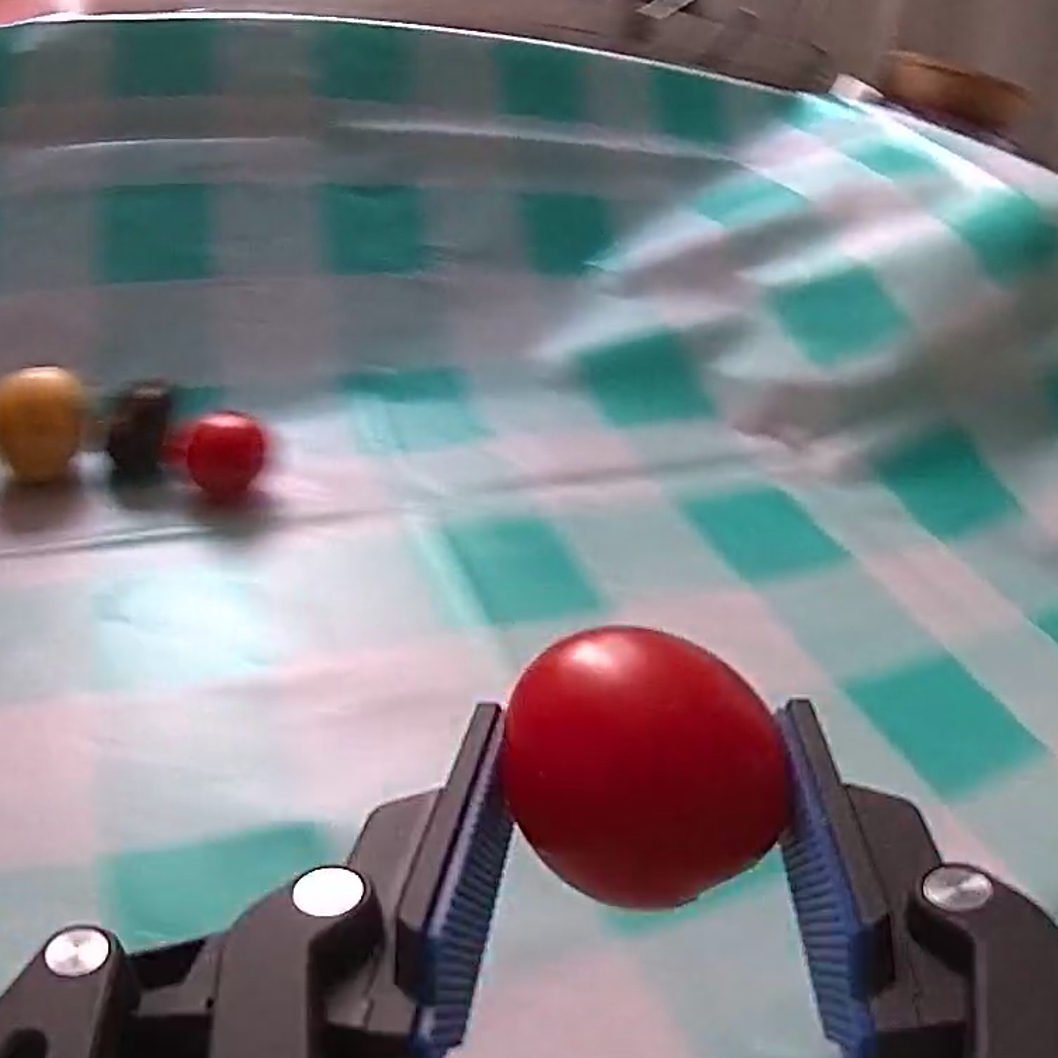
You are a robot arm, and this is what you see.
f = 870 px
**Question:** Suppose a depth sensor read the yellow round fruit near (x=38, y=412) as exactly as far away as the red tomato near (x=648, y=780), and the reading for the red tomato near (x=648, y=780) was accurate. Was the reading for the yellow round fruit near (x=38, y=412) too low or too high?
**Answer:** too low

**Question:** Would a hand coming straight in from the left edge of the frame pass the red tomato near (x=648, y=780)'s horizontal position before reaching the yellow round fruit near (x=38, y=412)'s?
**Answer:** no

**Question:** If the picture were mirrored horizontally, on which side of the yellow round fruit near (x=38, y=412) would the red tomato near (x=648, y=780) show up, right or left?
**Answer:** left

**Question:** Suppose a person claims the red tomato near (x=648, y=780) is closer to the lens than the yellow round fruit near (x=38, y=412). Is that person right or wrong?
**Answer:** right

